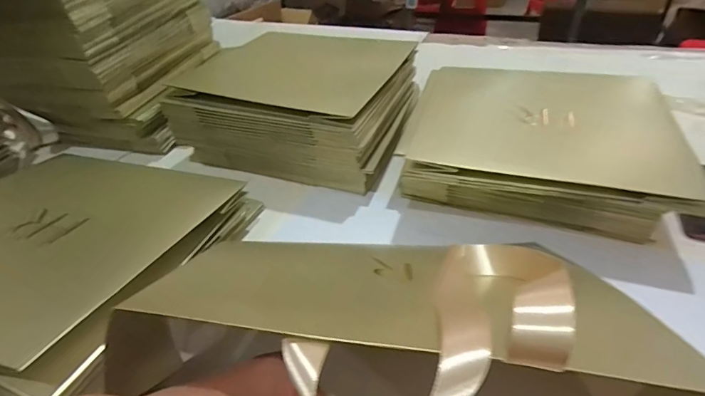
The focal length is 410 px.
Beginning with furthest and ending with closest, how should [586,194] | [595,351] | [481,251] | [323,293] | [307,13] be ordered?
[307,13]
[586,194]
[323,293]
[481,251]
[595,351]

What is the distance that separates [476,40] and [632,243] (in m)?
0.800

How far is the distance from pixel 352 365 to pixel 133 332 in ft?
0.557

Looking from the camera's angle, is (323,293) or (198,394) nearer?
(198,394)

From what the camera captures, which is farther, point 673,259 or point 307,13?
point 307,13

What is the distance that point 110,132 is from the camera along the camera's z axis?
2.326 feet

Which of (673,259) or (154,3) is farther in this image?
(154,3)

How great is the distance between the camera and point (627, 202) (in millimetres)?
417

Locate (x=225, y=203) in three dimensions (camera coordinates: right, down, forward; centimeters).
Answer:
(-14.7, 0.6, 46.9)

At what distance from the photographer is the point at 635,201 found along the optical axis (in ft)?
1.343

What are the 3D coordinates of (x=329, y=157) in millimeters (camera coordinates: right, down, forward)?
(-31, -54, 542)

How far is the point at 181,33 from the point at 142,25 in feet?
0.270

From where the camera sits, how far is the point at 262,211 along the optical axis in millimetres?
553

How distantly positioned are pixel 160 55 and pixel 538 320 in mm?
733

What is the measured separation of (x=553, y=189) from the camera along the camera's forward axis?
0.441 metres

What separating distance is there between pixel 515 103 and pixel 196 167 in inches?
19.81

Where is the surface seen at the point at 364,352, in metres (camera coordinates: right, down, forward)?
(0.009, 0.123, 0.324)

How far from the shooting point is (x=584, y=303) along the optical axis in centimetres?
28.5

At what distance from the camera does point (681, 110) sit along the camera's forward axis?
715 millimetres

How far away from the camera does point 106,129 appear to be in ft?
2.294

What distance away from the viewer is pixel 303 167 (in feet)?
1.878

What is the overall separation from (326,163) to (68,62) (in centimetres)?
51.2

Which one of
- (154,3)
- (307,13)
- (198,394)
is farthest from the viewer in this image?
(307,13)
